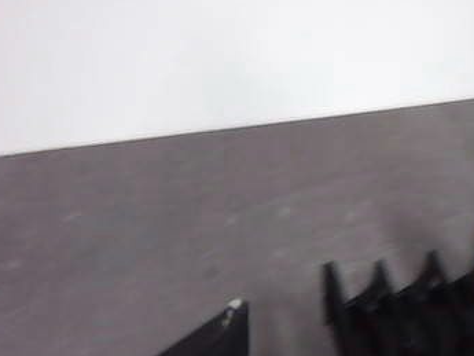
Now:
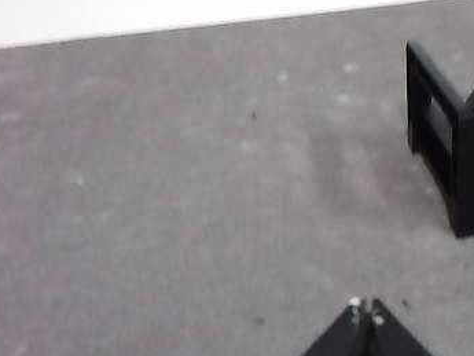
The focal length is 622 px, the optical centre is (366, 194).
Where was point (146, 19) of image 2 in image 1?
[110, 132]
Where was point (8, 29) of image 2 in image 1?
out of view
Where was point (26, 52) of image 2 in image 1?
[7, 168]
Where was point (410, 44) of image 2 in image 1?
[323, 266]
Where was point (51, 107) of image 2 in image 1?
[44, 253]
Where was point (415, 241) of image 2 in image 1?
out of view
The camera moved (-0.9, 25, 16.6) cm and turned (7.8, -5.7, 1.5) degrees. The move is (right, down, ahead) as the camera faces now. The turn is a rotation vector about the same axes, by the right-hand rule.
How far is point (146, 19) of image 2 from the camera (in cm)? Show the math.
Match in image 1: (110, 132)
Lens distortion: small
Corrected for the turn = (110, 132) rotated by (-7.8, 5.7, -1.5) degrees = (180, 223)
Disparity in y = 223 - 19 = 204 px
Pixels from centre = 223 - 194 = 29 px
Depth = (focal length * move down - pixels from centre * move ahead) / disparity = (622 * 25 - 29 * 16.6) / 204 = (15550 - 481.4) / 204 = 15068.6 / 204 = 73.9 cm
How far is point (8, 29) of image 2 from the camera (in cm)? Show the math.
Match in image 1: out of view, so can't triangulate
Depth by eye: about 71.5 cm
